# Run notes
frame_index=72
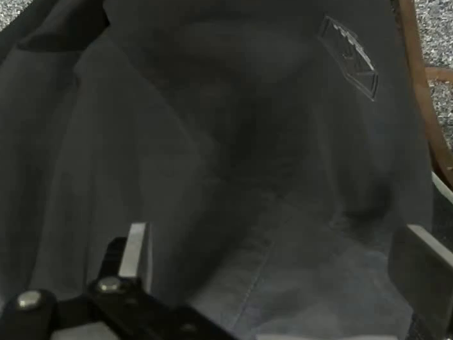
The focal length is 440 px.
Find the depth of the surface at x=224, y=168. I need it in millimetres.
201
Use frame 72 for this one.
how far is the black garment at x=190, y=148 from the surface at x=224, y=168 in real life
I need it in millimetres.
19
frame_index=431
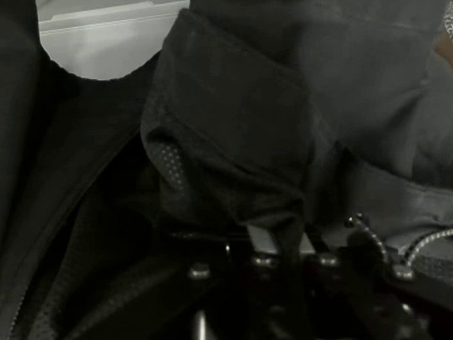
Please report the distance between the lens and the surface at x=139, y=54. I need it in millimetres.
452
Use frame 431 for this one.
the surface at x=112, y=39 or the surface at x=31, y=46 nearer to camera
surface at x=31, y=46
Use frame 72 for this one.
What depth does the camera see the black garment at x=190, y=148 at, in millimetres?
205
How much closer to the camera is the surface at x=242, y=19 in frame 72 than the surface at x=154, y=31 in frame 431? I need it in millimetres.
238
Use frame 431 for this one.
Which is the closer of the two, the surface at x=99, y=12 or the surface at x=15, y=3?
surface at x=15, y=3
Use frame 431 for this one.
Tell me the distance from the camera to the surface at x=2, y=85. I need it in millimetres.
202
